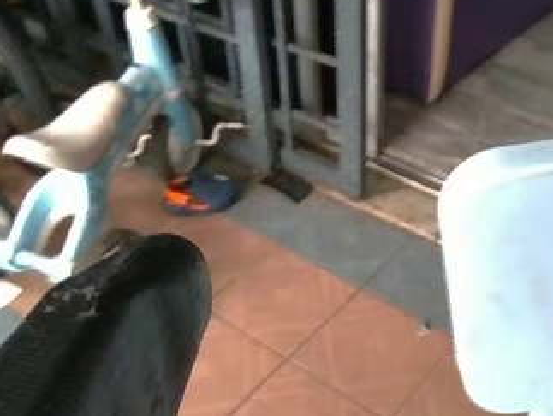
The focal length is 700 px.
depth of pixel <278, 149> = 1382 millimeters
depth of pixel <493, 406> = 429 millimeters
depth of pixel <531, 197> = 351 millimeters
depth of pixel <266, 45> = 1248 millimeters
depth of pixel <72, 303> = 77 millimeters
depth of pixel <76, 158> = 1116 millimeters
